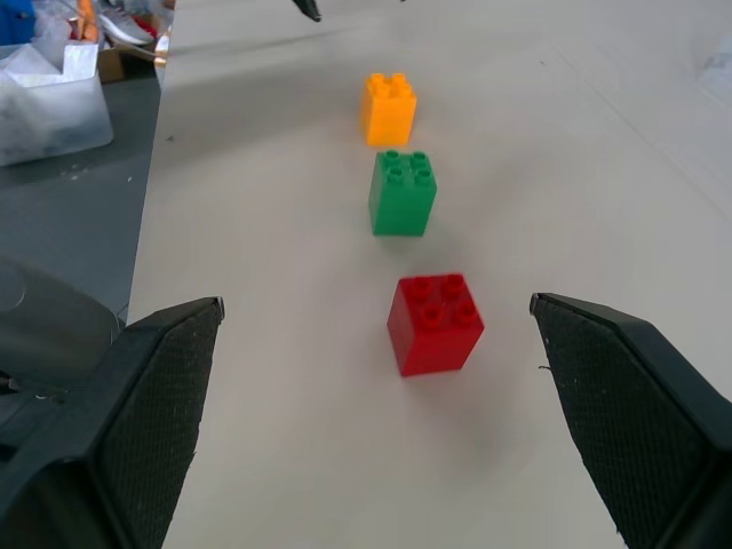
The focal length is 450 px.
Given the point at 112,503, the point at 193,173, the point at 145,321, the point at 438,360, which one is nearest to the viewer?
the point at 112,503

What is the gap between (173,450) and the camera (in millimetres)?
73

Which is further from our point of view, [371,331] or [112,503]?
[371,331]

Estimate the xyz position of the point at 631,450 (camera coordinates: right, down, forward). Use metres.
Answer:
(0.042, 0.027, 0.068)

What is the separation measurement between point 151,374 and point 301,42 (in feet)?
1.354

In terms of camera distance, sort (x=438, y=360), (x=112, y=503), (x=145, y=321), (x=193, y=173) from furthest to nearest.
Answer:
(x=193, y=173), (x=438, y=360), (x=145, y=321), (x=112, y=503)

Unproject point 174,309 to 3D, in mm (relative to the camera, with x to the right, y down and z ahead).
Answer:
(-37, 7, 89)

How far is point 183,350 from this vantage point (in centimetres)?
8.0

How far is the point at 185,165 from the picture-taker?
29.8 centimetres

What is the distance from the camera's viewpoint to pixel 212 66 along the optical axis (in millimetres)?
377

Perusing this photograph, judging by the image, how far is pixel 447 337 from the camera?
0.191m

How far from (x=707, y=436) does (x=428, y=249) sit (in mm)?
214

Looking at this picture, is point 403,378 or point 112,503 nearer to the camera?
point 112,503

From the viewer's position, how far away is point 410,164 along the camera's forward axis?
0.258 m

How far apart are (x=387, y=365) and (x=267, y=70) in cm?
28.5

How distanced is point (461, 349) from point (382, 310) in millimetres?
50

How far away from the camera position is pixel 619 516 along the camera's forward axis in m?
0.072

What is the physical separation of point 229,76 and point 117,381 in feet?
1.188

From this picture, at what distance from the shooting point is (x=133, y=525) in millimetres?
61

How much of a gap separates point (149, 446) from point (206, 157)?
270mm

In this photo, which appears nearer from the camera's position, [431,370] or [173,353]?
[173,353]

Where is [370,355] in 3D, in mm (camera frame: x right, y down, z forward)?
(5, 40, 219)

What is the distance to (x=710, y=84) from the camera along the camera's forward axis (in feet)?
1.506
